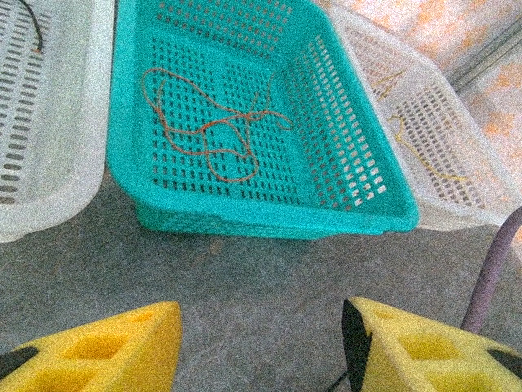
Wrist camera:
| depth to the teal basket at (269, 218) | 200 millimeters |
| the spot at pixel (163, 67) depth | 377 millimeters |
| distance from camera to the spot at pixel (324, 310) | 315 millimeters |
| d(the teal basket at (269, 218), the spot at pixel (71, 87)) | 162 millimeters |
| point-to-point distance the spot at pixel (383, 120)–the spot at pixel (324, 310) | 210 millimeters |
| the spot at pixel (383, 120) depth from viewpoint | 349 millimeters |
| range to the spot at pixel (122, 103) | 190 millimeters |
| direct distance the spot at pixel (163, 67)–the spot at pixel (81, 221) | 217 millimeters |
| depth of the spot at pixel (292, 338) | 284 millimeters |
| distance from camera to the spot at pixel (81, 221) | 247 millimeters |
